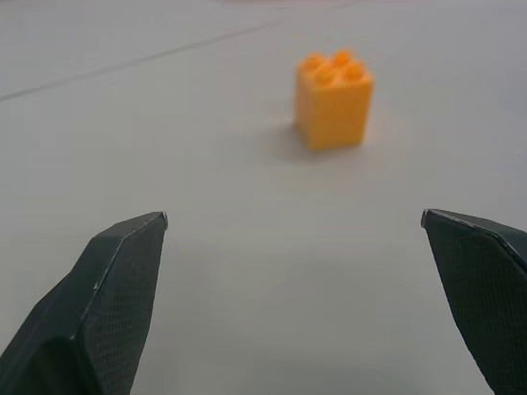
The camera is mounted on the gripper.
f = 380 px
gripper opening for the orange-yellow cube at [332, 98] = 1.5 inches.
the orange-yellow cube at [332, 98] camera depth = 6.8 inches.
